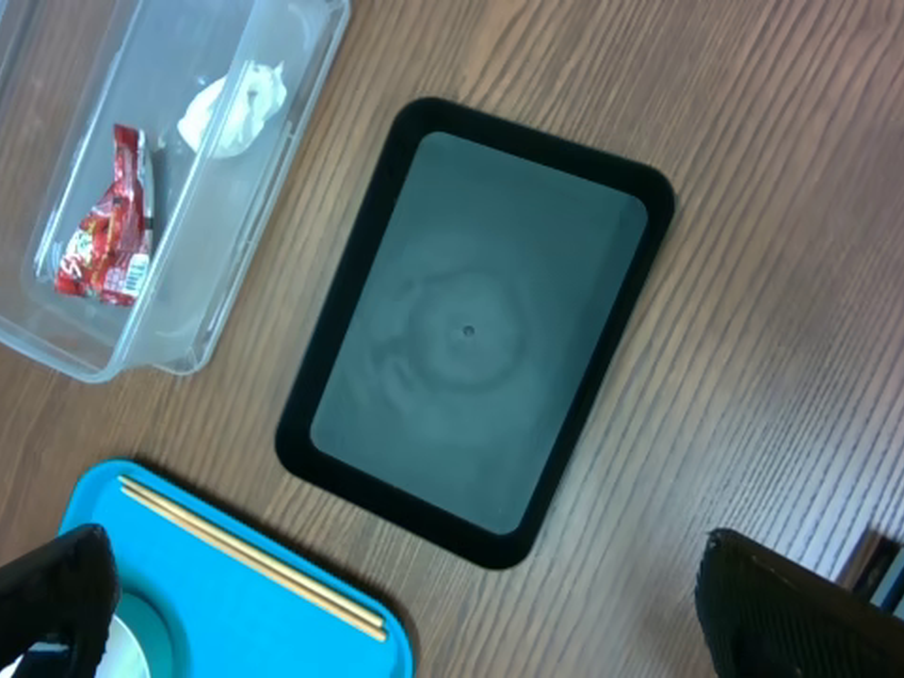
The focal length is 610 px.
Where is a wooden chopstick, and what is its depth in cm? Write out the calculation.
Location: (243, 552)
Edge pixels: (123, 486), (385, 631)
Apparent span = sqrt((385 - 123)^2 + (631 - 486)^2) = 299 px
True span ≈ 23.8 cm
Distance from the camera = focal length * true span / apparent span = 610 * 23.8 / 299 = 48.6 cm
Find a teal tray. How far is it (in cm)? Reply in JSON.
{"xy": [247, 629], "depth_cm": 47.1}
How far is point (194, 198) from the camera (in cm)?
37.9
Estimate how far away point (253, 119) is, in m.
0.432
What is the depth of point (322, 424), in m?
0.455
